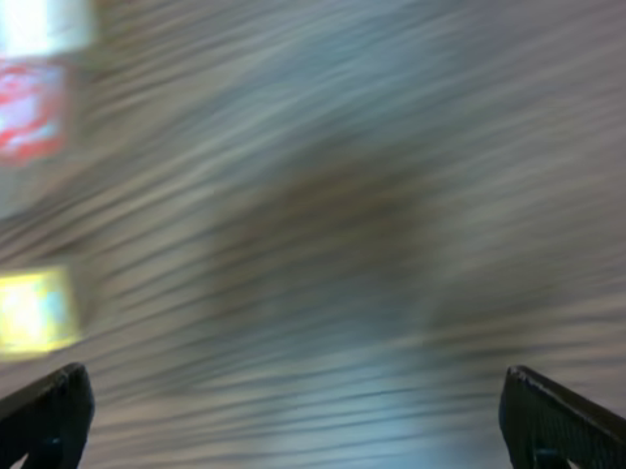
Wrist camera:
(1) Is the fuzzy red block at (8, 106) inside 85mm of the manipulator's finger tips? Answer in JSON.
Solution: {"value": false}
